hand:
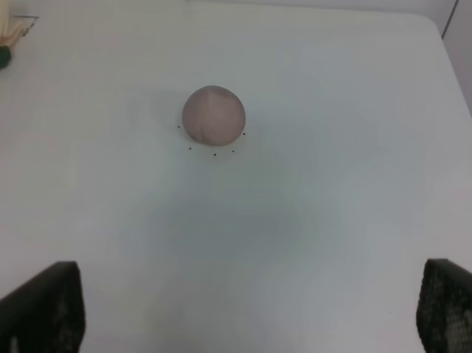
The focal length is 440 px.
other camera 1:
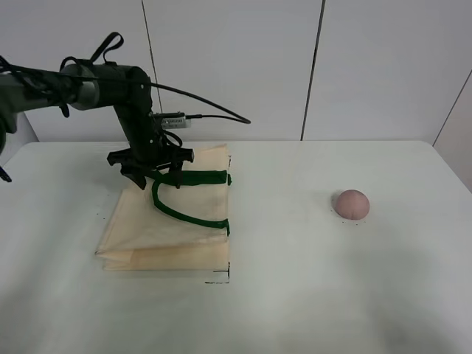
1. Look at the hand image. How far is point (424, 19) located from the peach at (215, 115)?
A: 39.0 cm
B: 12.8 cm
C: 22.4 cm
A
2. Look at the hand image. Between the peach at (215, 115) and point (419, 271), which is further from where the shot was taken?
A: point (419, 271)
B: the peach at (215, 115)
B
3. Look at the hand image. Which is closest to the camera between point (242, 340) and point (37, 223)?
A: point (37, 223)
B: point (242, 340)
B
